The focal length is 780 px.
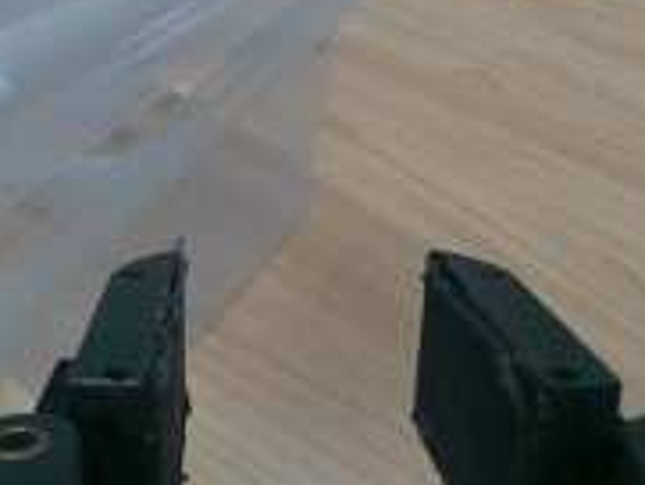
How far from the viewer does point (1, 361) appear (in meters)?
0.14

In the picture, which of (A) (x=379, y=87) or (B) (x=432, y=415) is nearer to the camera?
(B) (x=432, y=415)

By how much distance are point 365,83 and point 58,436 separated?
273 mm

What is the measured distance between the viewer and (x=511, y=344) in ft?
0.27

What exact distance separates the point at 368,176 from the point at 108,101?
161 mm

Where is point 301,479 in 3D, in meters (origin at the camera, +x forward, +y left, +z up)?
(0.221, 0.007, -0.068)

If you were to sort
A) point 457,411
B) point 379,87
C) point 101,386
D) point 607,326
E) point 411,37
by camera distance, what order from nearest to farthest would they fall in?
1. point 101,386
2. point 457,411
3. point 607,326
4. point 379,87
5. point 411,37

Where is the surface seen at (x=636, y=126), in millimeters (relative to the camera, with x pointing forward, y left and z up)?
(321, -122, 45)

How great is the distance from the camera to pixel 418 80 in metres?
0.33

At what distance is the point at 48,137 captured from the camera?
0.441 feet

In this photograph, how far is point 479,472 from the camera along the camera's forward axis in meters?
0.09

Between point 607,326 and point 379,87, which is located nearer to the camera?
point 607,326

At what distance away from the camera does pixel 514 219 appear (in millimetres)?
287

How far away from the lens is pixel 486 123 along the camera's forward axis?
31.5 cm

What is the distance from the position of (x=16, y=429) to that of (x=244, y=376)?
6.81 inches

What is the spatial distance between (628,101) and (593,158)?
0.04 metres

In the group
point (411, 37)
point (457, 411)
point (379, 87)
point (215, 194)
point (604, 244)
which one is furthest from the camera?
point (411, 37)

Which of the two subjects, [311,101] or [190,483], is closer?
[190,483]

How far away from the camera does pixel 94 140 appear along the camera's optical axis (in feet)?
0.46

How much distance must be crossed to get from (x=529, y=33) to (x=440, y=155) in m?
0.09

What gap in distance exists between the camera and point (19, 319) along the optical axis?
139 millimetres

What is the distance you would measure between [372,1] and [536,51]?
7.5cm

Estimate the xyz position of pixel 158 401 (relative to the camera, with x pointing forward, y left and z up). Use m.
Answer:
(0.076, 0.017, -0.016)
